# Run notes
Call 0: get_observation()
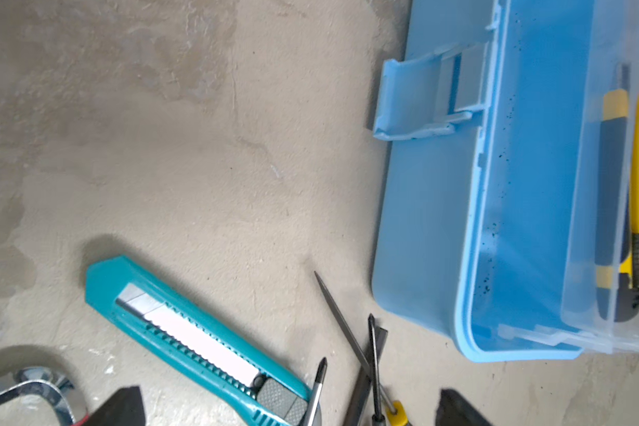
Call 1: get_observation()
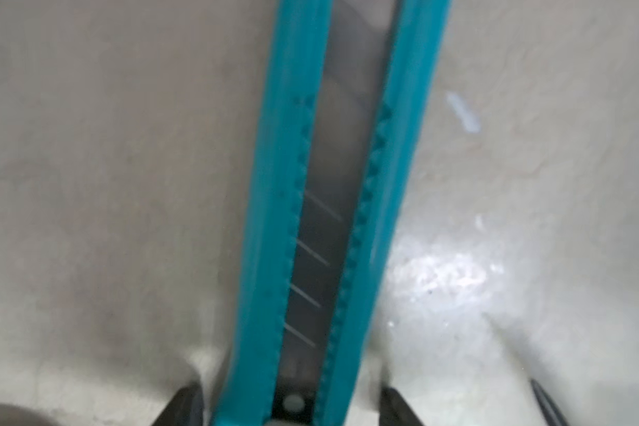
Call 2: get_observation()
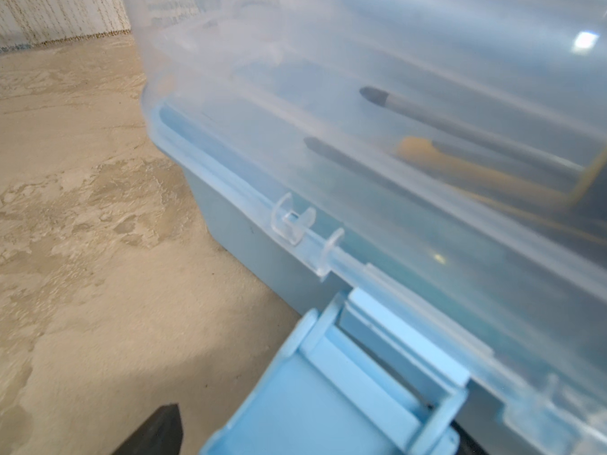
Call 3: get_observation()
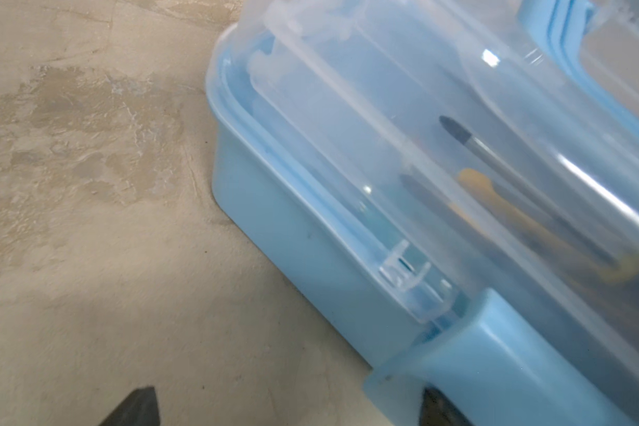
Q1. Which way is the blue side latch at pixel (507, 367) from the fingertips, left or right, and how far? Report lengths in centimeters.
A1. 5.3 cm to the right

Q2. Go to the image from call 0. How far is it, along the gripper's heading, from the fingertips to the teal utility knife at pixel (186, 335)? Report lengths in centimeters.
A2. 6.4 cm

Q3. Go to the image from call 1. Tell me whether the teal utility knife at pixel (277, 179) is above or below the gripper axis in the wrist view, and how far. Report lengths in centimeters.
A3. 6.3 cm up

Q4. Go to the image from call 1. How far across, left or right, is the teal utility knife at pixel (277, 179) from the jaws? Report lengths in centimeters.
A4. 0.1 cm to the left

